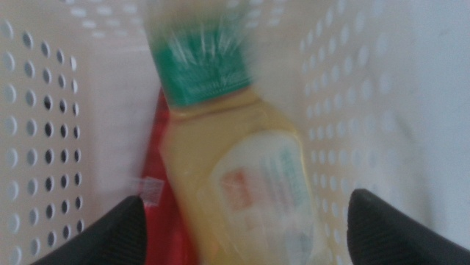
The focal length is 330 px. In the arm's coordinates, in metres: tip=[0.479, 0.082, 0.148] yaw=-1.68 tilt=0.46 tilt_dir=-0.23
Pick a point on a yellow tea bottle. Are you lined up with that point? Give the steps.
Yellow tea bottle: pixel (232, 147)
Where the gripper would land: (236, 190)
Error right in the picture: about -0.002 m
Error up in the picture: about 0.027 m
Picture right, in the arm's axes = (cos(yaw), sin(yaw)) = (cos(-1.68), sin(-1.68)) = (-0.109, -0.994)
Picture up, in the arm's axes = (-sin(yaw), cos(yaw)) = (0.994, -0.109)
Move = error right * picture right + error up * picture up = -0.002 * (-0.109, -0.994) + 0.027 * (0.994, -0.109) = (0.027, -0.001) m
Goal = tip + move = (0.479, 0.082) + (0.027, -0.001) = (0.506, 0.081) m
Length of the move = sqrt(0.027^2 + (-0.001)^2) = 0.027 m
Lined up (within 0.02 m)? 0.027 >= 0.02, so no
